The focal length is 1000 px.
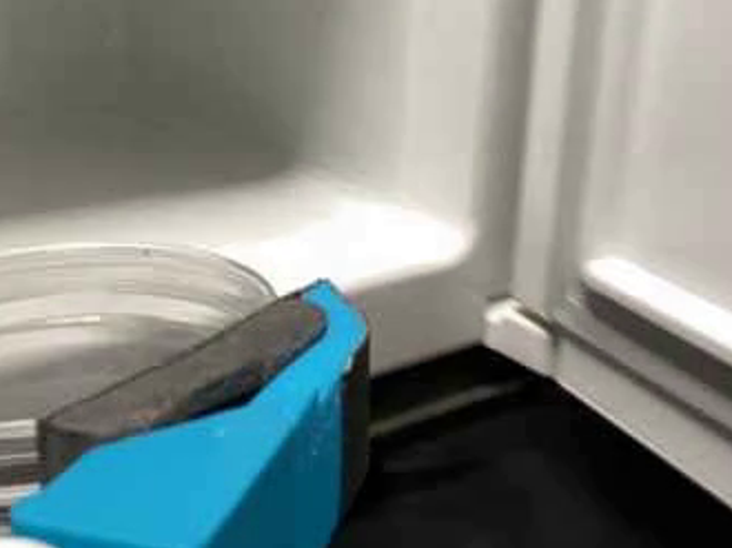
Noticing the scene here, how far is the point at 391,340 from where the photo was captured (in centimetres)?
30.8

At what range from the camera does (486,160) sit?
0.305m

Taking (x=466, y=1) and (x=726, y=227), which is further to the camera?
(x=466, y=1)

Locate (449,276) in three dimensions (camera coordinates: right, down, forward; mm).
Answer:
(26, 1, 314)

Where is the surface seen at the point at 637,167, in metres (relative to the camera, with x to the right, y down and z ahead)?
(0.070, -0.028, 0.262)

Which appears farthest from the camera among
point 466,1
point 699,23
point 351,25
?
point 351,25

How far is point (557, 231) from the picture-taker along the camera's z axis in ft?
0.958

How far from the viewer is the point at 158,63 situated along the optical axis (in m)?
0.489

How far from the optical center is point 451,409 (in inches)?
12.49

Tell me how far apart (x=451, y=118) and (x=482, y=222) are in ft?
0.112

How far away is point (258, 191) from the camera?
36.2 centimetres

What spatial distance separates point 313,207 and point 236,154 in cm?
7.2

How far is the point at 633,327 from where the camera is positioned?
26.7 centimetres

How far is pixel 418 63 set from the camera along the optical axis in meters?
0.315

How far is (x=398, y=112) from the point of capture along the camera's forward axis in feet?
1.082

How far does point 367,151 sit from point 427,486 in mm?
115

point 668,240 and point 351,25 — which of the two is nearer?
point 668,240

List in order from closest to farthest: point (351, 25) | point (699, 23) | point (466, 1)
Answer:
point (699, 23), point (466, 1), point (351, 25)

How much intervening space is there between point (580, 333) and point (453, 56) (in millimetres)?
91

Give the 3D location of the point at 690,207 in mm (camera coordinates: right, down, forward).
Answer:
(79, -16, 247)

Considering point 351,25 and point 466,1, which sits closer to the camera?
point 466,1

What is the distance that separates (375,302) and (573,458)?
8.9cm

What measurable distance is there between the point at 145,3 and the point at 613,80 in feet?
0.987
